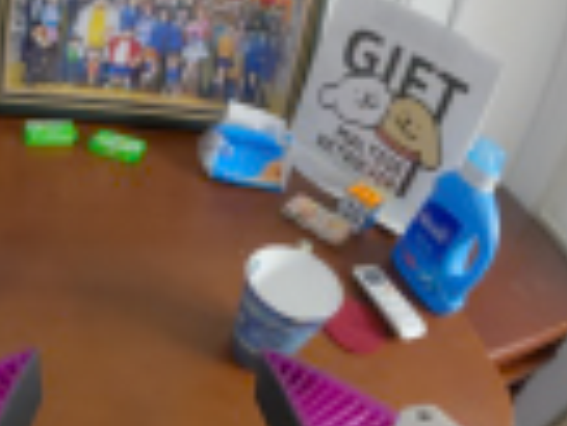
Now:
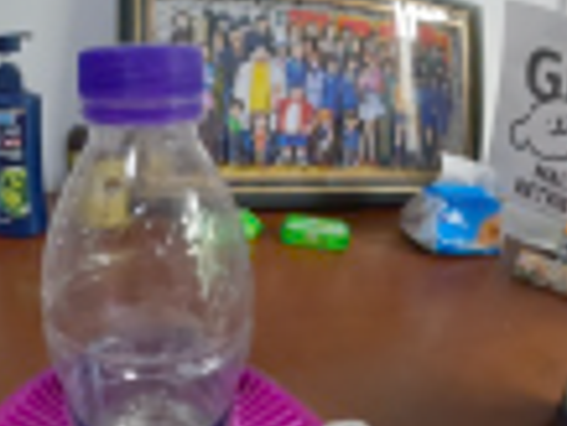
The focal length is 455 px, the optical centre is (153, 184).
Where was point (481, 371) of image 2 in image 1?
[190, 276]
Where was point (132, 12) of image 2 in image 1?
out of view
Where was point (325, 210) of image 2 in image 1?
[138, 128]
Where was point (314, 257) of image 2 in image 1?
[108, 165]
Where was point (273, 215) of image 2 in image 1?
[90, 127]
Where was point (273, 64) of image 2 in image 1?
[110, 9]
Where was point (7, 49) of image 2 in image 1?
out of view
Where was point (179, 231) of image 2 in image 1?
out of view
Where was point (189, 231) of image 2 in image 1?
out of view
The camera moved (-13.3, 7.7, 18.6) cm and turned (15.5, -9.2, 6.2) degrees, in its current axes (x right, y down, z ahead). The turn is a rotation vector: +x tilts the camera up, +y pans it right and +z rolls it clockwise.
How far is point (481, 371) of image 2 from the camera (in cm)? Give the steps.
Same point in image 1: (190, 276)
Lens distortion: too large to triangulate
Depth by eye ≈ 28.1 cm
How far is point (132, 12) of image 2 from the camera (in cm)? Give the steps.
Same point in image 1: out of view, so can't triangulate
Depth by eye ≈ 55.4 cm
